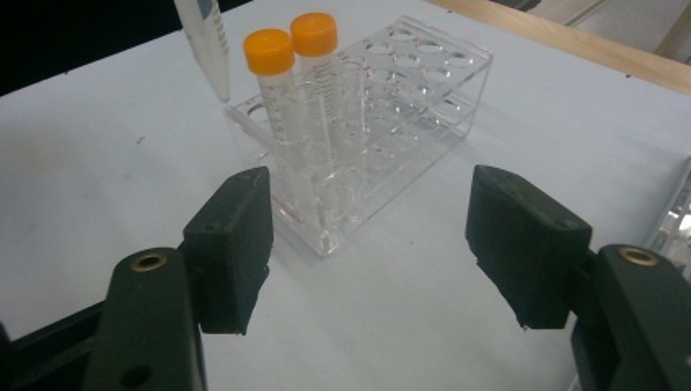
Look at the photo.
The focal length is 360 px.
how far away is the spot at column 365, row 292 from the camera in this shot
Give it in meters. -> 0.205m
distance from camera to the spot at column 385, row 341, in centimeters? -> 18.8cm
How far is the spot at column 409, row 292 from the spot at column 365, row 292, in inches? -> 1.0in
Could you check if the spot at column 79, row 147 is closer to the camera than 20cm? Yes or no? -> no
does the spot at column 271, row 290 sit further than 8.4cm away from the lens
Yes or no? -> yes
